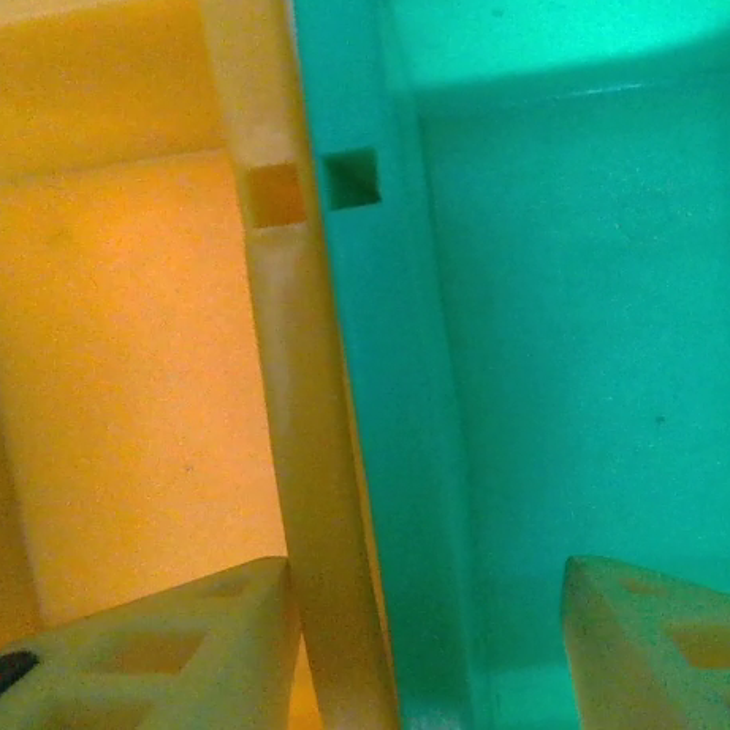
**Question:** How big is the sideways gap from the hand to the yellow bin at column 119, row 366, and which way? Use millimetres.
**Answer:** left: 74 mm

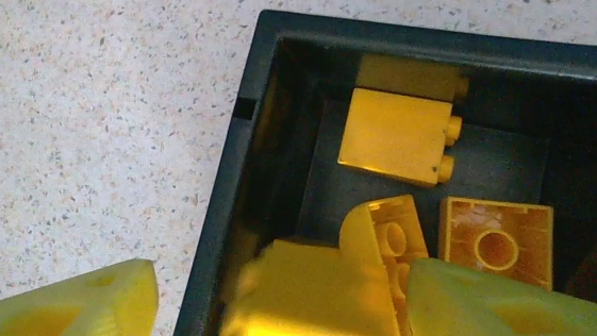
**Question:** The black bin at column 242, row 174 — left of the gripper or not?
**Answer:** yes

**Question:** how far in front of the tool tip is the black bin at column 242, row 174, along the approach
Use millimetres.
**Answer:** 44 mm

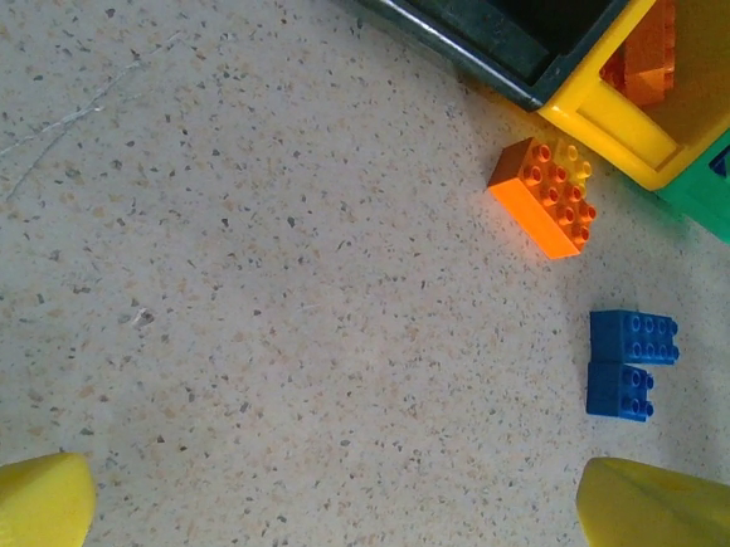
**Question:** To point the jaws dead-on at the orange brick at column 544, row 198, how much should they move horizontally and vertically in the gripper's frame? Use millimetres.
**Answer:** right: 109 mm and up: 5 mm

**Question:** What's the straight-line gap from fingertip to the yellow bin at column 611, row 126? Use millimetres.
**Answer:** 263 mm

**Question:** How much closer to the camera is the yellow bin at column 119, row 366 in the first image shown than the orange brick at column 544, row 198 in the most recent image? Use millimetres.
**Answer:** 106 mm

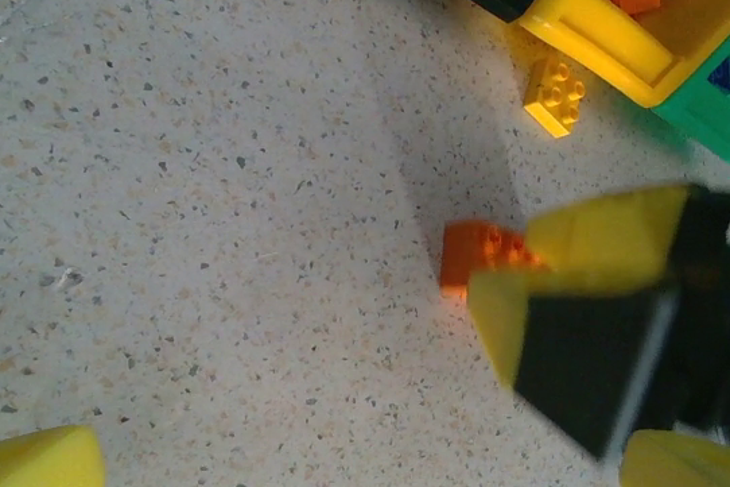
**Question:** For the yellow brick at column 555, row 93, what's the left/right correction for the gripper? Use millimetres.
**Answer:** right: 101 mm

